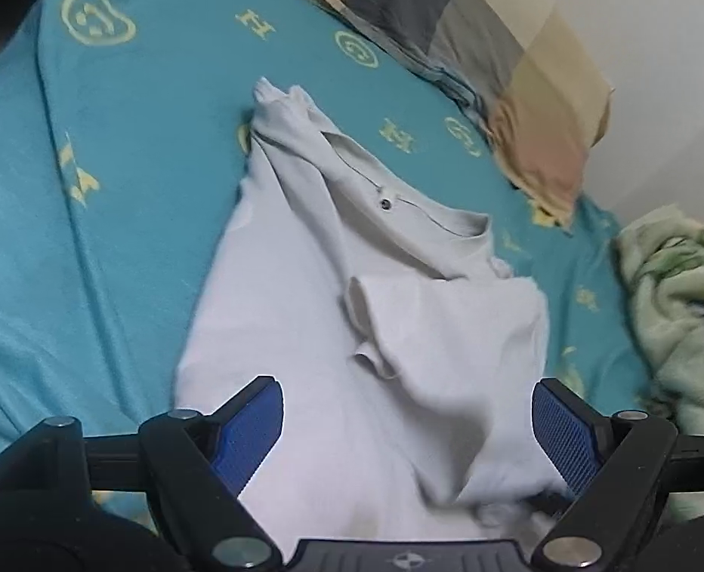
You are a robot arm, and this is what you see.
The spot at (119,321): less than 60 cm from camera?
yes
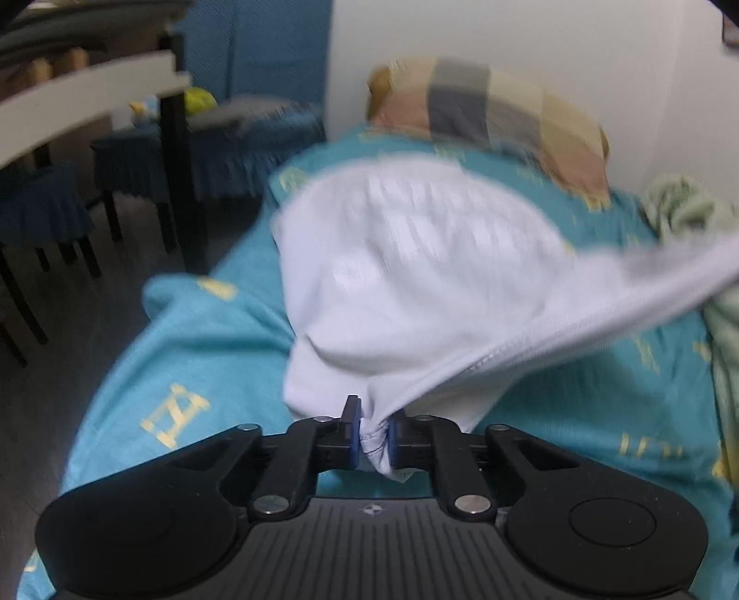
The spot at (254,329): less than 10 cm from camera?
no
